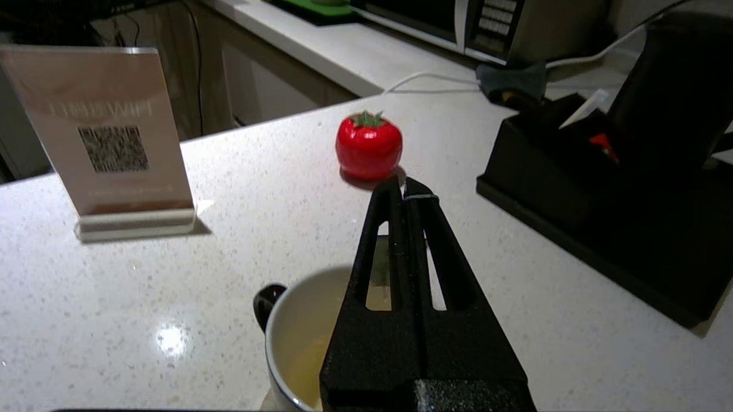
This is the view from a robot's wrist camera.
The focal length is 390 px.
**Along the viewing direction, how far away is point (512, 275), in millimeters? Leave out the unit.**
361

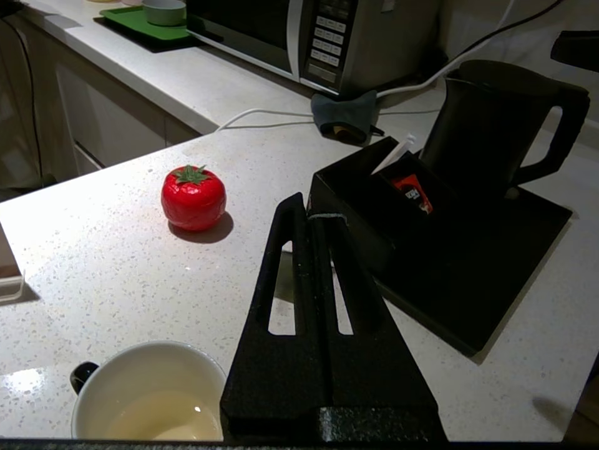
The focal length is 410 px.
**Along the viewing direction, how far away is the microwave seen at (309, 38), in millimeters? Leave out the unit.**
781

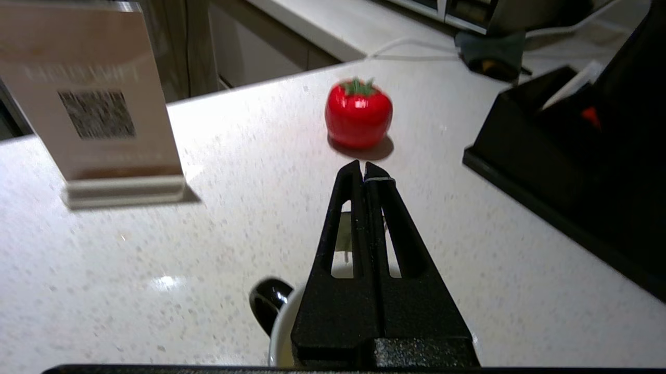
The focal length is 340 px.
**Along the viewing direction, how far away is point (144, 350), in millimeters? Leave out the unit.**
221

